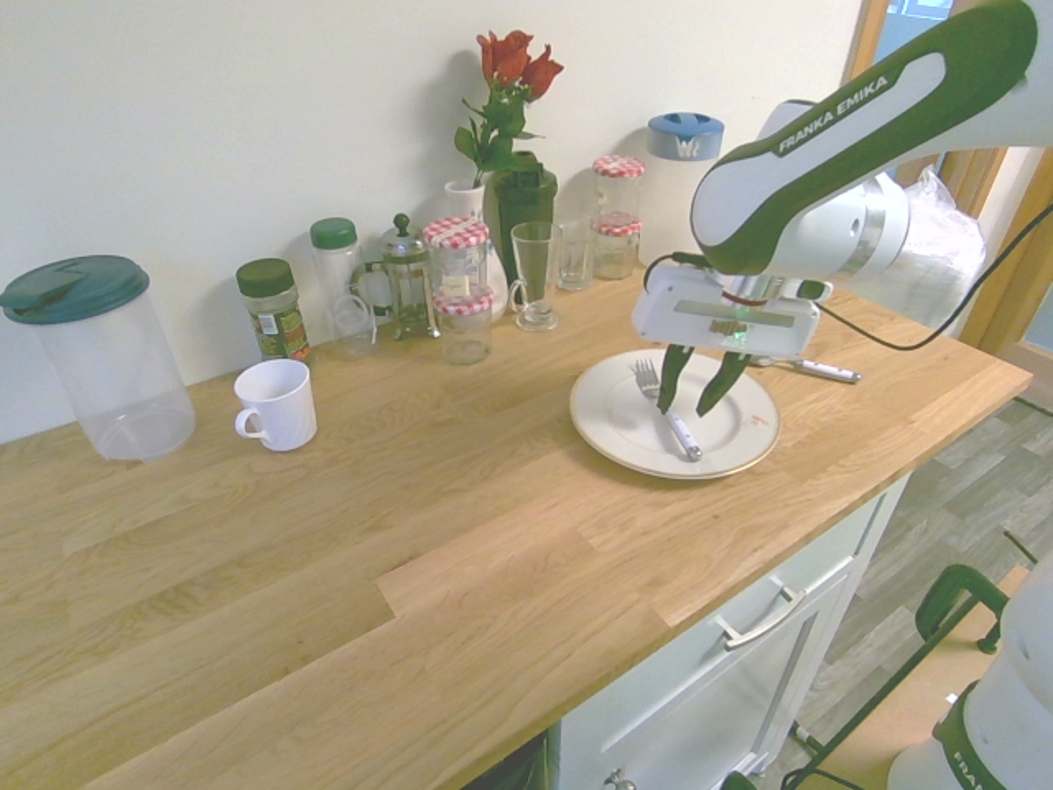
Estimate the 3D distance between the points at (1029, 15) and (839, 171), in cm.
11.3
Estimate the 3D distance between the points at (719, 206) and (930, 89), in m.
0.154
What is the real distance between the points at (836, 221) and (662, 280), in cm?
18.5
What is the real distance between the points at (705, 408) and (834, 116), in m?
0.393
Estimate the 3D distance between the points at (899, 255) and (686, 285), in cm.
18.8
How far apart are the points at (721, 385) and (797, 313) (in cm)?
11.4
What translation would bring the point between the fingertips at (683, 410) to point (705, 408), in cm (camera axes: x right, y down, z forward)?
2.2, -0.2, -1.2
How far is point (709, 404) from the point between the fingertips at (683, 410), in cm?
3.2
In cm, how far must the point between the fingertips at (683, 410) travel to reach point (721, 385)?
5.5
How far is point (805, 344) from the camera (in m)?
0.701
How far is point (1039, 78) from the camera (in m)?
0.333
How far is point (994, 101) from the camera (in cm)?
34.6
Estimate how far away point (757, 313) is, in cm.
67.7
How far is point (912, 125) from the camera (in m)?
0.373
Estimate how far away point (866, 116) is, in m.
0.396
